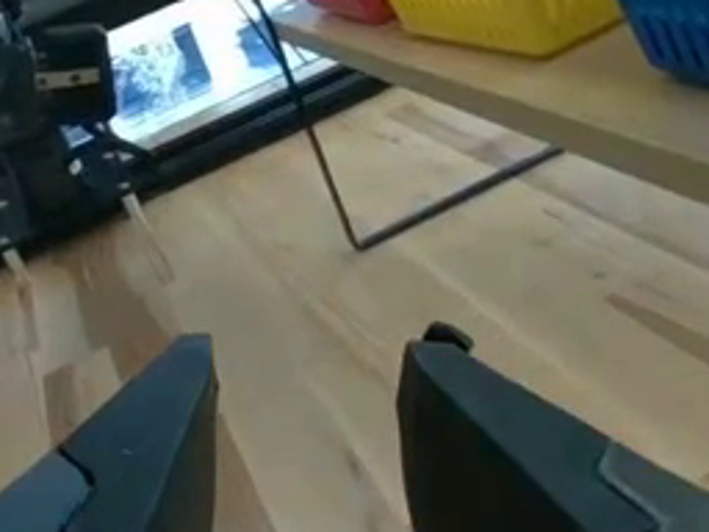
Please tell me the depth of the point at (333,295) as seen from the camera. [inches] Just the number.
20.2
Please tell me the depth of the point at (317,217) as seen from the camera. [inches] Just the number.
24.1
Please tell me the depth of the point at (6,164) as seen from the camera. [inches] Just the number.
28.1
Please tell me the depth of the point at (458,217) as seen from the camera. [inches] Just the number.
21.6
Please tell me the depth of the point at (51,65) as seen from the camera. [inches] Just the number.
21.7
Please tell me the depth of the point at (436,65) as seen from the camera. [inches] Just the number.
12.7
